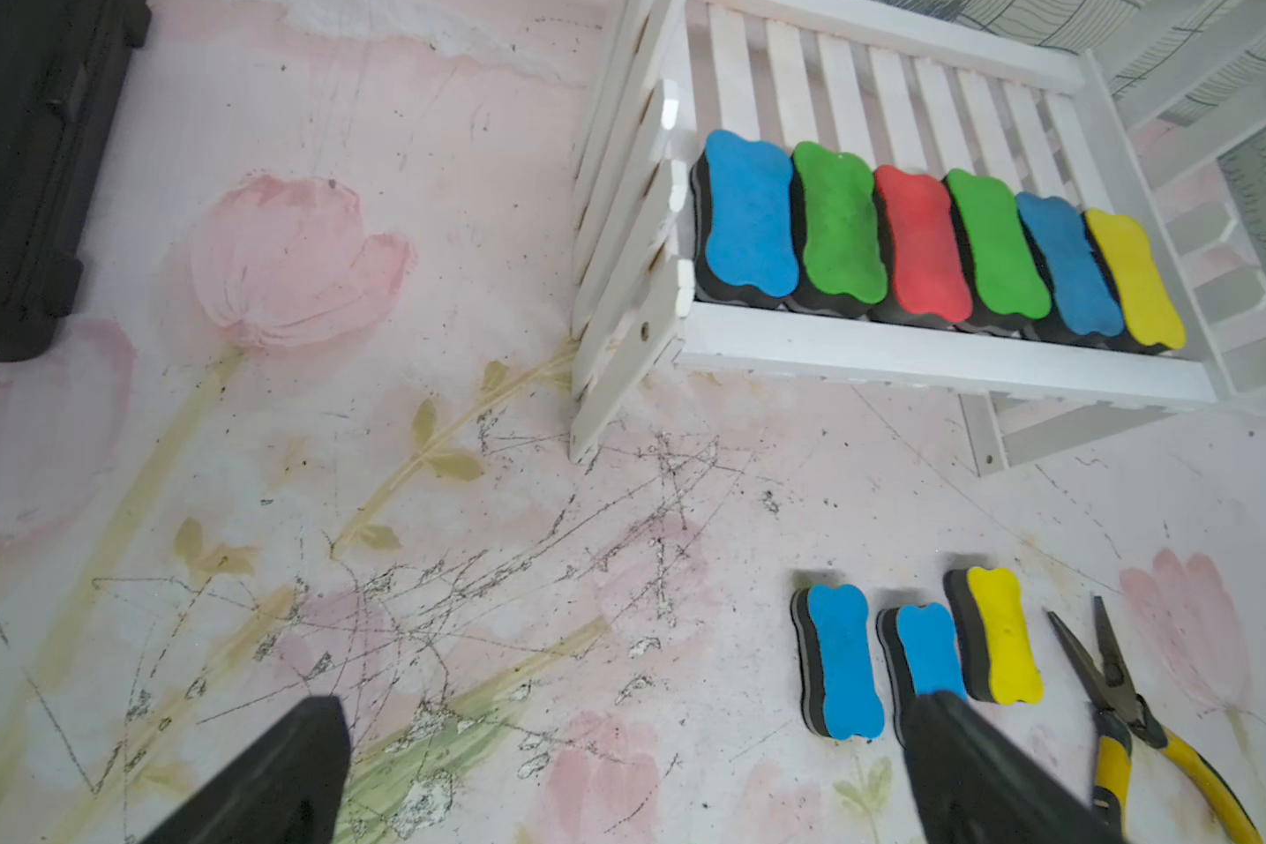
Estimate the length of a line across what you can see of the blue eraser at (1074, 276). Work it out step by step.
True size ≈ 6.8 cm
Opposite edges: (1048, 197), (1094, 335)
Size in pixels = √((1094 − 1048)² + (335 − 197)²) = 145 px
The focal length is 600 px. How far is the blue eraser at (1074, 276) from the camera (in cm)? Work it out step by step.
Distance = focal length × true size ÷ size in pixels = 600 × 6.8 ÷ 145 = 28.1 cm
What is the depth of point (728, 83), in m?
0.28
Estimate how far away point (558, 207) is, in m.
0.40
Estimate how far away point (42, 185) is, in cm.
26.8
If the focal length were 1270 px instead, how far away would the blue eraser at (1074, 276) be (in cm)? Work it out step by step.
Distance = focal length × true size ÷ size in pixels = 1270 × 6.8 ÷ 145 = 59.6 cm
